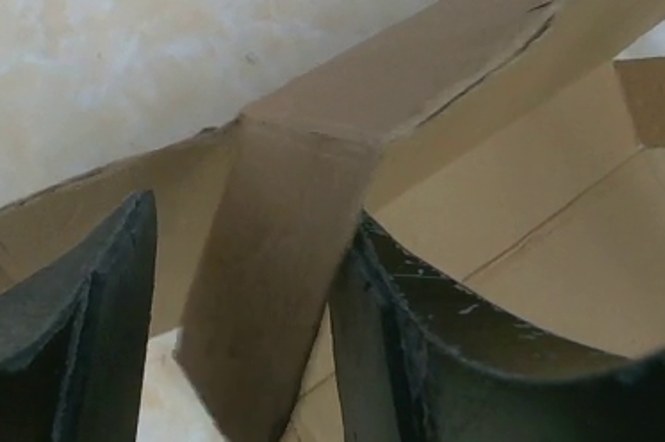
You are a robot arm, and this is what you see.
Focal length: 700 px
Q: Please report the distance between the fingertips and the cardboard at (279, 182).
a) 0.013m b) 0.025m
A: a)
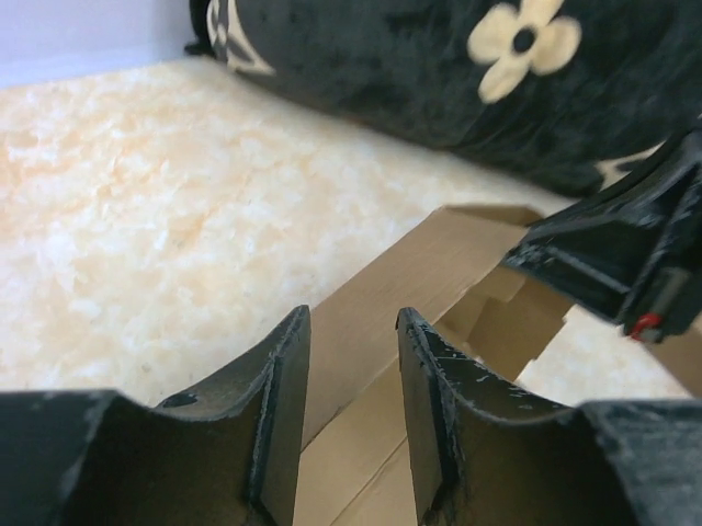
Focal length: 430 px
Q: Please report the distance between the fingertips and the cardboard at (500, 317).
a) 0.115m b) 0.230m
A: b)
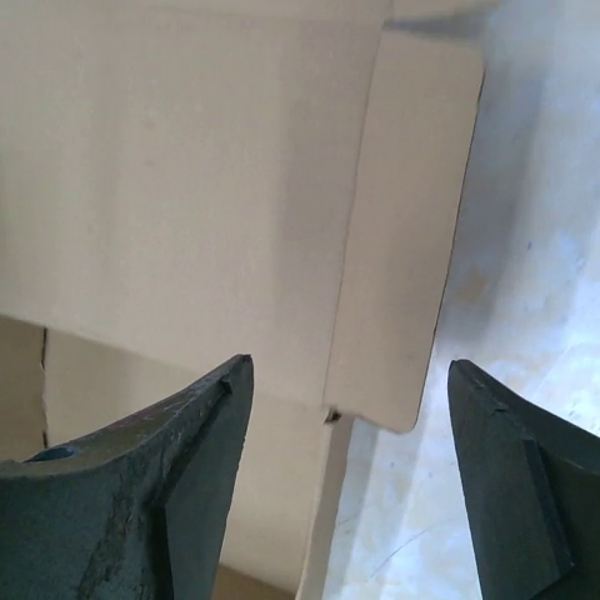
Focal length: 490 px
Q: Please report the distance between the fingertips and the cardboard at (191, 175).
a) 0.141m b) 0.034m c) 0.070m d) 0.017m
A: a)
